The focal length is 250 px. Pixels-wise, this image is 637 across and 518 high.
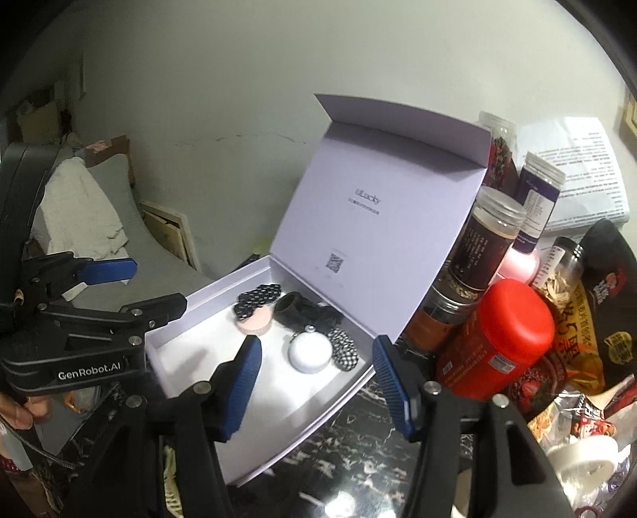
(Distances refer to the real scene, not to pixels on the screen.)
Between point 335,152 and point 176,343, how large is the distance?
0.350 metres

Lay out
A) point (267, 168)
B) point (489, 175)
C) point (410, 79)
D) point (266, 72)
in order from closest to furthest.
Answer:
point (489, 175), point (410, 79), point (266, 72), point (267, 168)

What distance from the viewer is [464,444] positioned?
211 millimetres

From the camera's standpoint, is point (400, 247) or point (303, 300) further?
point (303, 300)

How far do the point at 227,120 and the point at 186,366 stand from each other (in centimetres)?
51.4

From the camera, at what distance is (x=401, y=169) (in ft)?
0.821

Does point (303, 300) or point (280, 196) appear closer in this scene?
point (303, 300)

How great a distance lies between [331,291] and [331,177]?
14.9 centimetres

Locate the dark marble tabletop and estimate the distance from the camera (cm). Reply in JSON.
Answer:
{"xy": [358, 438], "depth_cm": 23.2}

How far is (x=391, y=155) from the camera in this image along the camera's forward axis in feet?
0.844

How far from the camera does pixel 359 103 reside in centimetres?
23.3

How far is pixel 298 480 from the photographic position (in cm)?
19.2

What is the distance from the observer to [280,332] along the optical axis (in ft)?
1.096

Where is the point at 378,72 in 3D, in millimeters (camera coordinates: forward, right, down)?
(278, 98, -320)

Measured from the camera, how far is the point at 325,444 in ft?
0.742

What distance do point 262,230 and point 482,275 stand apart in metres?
0.511

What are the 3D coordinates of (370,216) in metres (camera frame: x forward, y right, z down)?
(0.274, 0.062, -0.068)

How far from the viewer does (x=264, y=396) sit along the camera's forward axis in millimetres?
264
